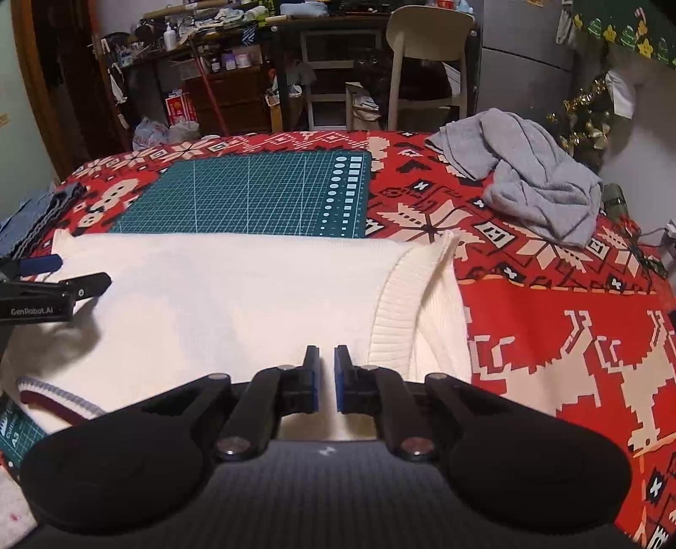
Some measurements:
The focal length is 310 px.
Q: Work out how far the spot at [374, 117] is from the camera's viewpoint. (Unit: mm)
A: 1448 millimeters
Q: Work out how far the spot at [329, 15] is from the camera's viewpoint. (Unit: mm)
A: 1063 millimeters
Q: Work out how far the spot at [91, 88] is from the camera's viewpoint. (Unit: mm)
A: 1503 millimeters
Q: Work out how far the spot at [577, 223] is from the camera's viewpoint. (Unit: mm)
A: 229 millimeters
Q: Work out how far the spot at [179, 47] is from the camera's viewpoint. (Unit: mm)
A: 1288 millimeters
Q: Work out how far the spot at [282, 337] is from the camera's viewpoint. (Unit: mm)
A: 179 millimeters
